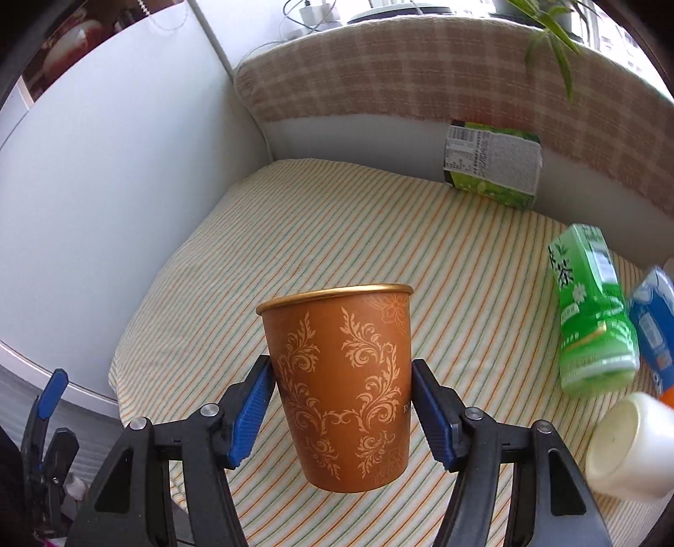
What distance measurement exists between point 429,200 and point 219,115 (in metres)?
0.401

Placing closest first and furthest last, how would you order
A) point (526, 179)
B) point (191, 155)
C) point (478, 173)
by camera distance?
point (526, 179) < point (478, 173) < point (191, 155)

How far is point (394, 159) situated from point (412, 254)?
185mm

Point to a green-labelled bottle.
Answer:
[595, 315]

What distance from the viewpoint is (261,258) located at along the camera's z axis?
28.2cm

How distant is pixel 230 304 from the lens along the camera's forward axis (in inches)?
10.18

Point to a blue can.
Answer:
(653, 320)

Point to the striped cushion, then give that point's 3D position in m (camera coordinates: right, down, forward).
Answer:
(295, 235), at (-0.050, -0.063, 0.286)

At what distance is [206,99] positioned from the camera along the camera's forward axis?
0.319 meters

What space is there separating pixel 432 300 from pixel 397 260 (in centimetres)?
5.2

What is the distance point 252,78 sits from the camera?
1.012 ft

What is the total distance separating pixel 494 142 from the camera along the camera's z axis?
0.596 feet

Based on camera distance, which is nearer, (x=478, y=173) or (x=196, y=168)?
(x=478, y=173)

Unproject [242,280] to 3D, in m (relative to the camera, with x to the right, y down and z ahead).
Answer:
(-0.107, -0.012, 0.271)

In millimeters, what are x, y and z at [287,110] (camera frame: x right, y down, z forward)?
(-87, -304, 352)

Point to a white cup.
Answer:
[632, 442]

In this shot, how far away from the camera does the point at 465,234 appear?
227mm

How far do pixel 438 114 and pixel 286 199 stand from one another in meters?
0.224

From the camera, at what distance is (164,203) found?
1.161ft

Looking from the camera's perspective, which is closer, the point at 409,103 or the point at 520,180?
the point at 520,180

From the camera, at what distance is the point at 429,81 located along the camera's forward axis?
0.202m
